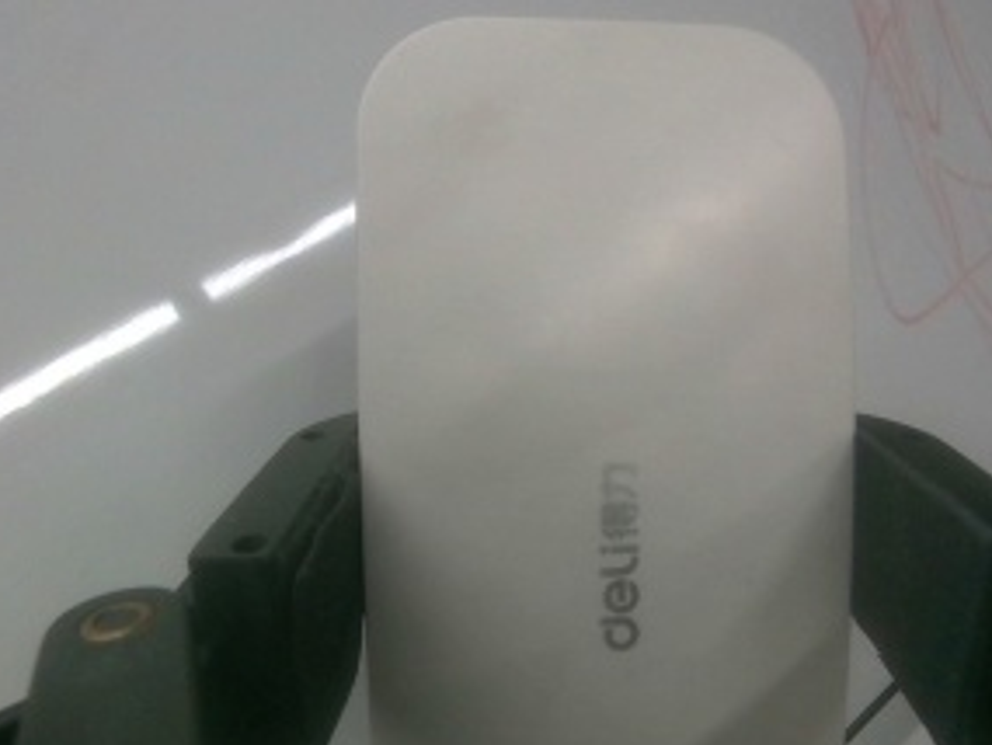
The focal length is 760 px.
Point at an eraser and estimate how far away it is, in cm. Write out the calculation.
Pixel: (603, 454)
Edges: (360, 428), (851, 428)
Span in pixels = 851 - 360 = 491 px
Real span: about 6.0 cm
Depth = focal length * real span / span in pixels = 760 * 6.0 / 491 = 9.3 cm
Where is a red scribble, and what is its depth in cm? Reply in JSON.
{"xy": [969, 193], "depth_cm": 23.7}
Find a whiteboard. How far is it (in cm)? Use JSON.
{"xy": [53, 262], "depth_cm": 14.3}
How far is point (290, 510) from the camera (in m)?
0.07
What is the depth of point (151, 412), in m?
0.15
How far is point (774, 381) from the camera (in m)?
0.09
